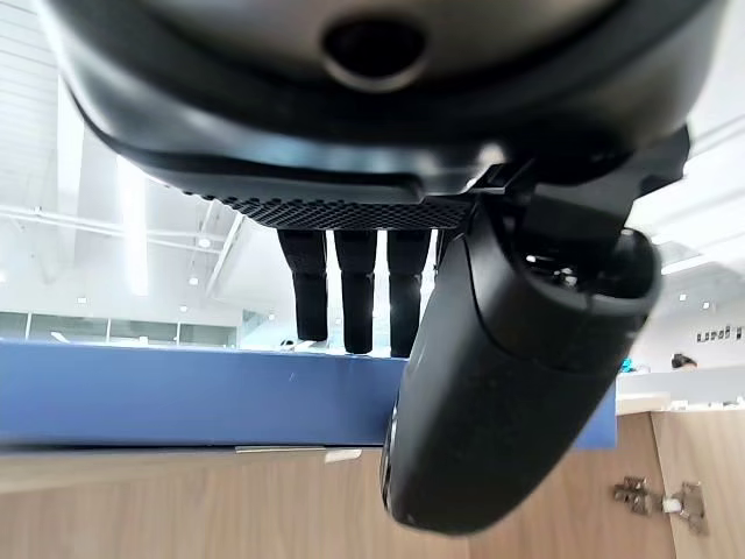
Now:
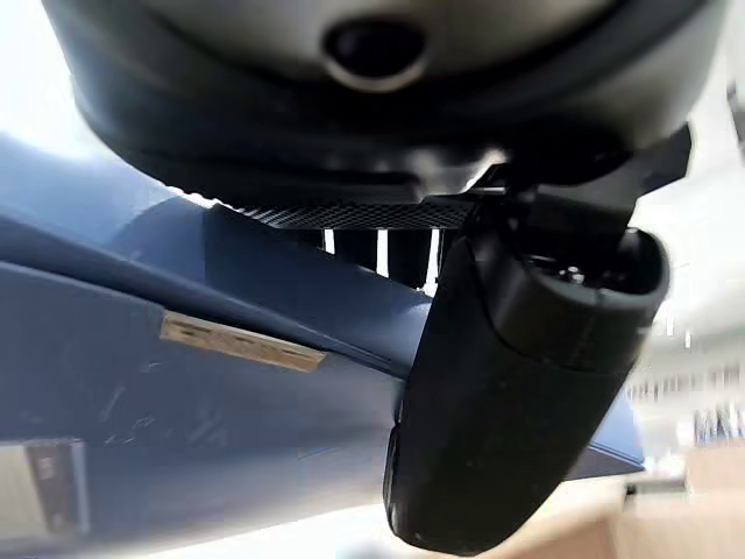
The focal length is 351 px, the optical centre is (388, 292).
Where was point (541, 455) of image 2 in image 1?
on the gripper
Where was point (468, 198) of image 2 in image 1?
on the gripper
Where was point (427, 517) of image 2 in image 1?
on the gripper
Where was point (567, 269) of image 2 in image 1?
on the gripper
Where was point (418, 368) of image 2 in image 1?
on the gripper
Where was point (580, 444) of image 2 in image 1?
on the gripper
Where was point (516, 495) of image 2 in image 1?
on the gripper
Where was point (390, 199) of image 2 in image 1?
on the gripper
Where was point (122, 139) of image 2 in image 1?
on the gripper
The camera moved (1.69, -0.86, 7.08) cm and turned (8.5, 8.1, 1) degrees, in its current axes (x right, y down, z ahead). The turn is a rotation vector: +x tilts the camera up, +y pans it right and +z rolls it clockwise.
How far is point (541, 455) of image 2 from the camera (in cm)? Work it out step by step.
In image 1: it moves with the camera, so can't triangulate
Estimated depth: about 6.6 cm
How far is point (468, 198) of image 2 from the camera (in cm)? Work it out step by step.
In image 1: it moves with the camera, so can't triangulate
Estimated depth: about 7.3 cm
